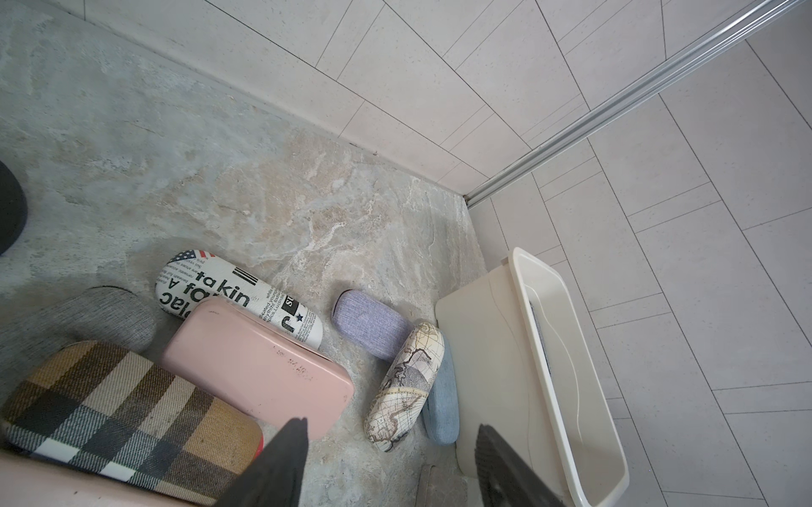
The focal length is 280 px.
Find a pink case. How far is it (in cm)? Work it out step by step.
Position in the image: (263, 372)
Edge pixels: (181, 326), (340, 414)
Size in the image = √((340 - 181)² + (414 - 326)²) = 182 px
True size ≈ 15.9 cm
Depth = focal length · true size / size in the image = 280 · 15.9 / 182 = 24.5 cm
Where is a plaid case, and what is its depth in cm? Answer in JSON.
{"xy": [102, 412], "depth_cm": 16.8}
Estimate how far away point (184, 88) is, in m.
0.335
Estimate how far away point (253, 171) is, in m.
0.359
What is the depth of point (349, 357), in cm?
36.0
